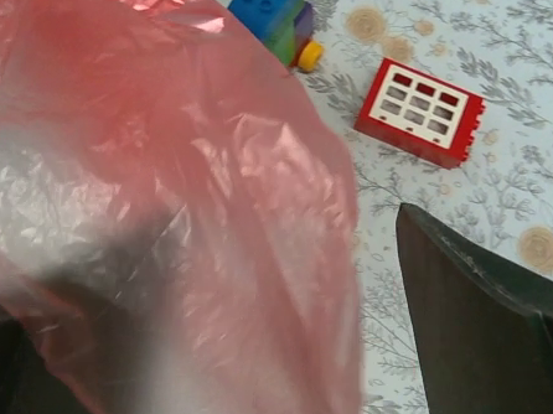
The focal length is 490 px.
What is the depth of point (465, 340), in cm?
9.3
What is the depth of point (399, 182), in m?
0.44
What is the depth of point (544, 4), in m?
0.49
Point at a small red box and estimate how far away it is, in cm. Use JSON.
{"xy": [413, 110], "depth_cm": 42.2}
